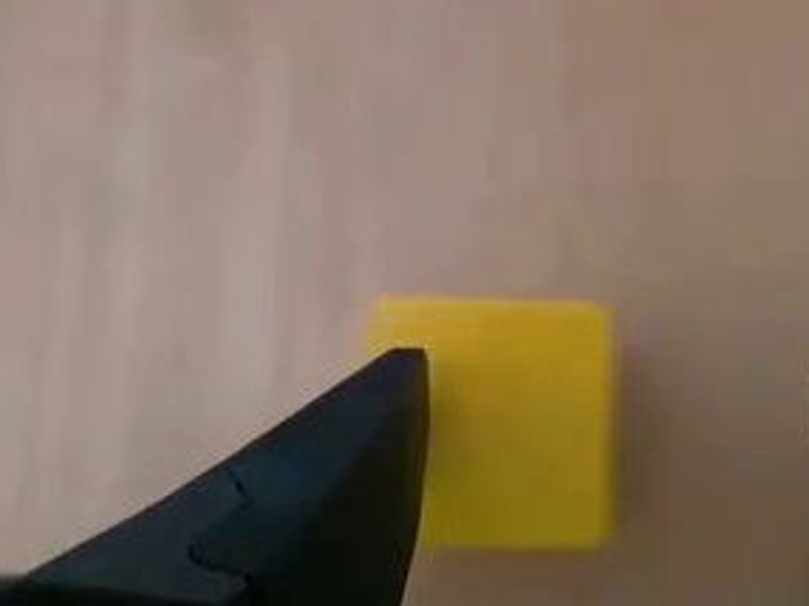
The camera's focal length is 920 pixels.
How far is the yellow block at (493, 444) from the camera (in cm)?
10.8
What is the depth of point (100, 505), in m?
0.132
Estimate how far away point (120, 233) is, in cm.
14.1
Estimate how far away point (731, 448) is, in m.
0.140
